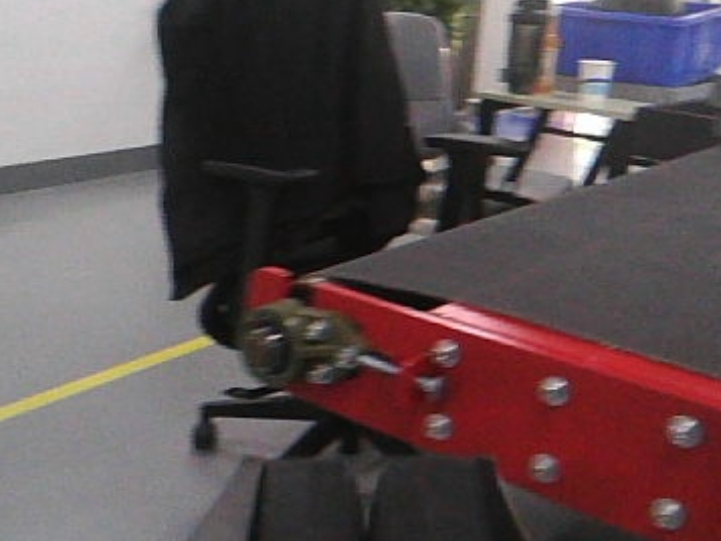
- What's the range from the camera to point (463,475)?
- Roughly 10.5 centimetres from the viewpoint.
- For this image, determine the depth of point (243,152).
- 185.2 centimetres from the camera.
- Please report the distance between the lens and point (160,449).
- 204.7 centimetres from the camera.
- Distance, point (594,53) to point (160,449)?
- The distance is about 129.9 centimetres.
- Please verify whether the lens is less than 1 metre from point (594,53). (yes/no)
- no
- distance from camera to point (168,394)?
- Looks like 228.3 centimetres.
